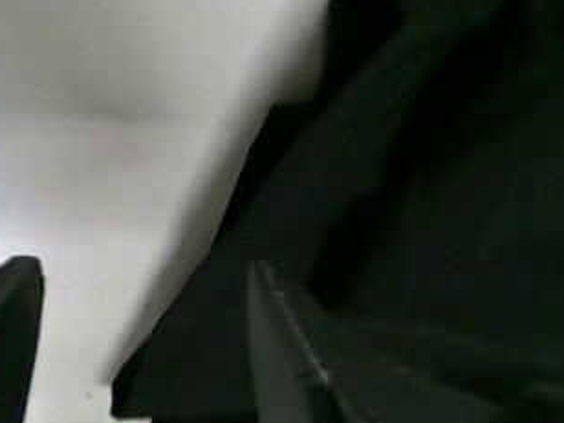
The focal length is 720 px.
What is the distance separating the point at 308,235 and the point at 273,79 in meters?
0.05

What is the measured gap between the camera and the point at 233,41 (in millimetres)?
164

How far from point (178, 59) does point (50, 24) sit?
0.03 meters

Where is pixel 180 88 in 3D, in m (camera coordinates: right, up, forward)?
(-0.025, 0.030, 0.171)

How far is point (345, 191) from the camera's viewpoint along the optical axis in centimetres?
19.3

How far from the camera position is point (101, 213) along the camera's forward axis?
202 millimetres

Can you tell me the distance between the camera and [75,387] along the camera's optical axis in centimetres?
28.2

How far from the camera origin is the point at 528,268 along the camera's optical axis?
0.689ft

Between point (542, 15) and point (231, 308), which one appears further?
point (231, 308)

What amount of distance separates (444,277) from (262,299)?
93mm

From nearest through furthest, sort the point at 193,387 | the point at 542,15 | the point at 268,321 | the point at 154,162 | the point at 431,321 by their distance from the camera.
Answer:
the point at 268,321 < the point at 542,15 < the point at 154,162 < the point at 431,321 < the point at 193,387

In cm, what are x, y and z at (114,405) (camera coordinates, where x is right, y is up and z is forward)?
(-6.5, -7.6, 27.6)

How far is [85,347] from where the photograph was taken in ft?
0.85

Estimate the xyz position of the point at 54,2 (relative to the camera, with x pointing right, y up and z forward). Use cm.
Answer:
(-4.8, 4.4, 14.5)

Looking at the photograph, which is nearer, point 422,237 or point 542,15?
point 542,15

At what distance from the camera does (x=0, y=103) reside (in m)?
0.16

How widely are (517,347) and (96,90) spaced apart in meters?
0.15

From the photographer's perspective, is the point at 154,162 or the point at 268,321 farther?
the point at 154,162

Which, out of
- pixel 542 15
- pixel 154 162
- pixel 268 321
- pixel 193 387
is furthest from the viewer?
pixel 193 387

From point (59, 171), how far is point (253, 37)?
0.06 meters

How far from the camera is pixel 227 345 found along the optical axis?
250mm

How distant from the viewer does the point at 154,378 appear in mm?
258
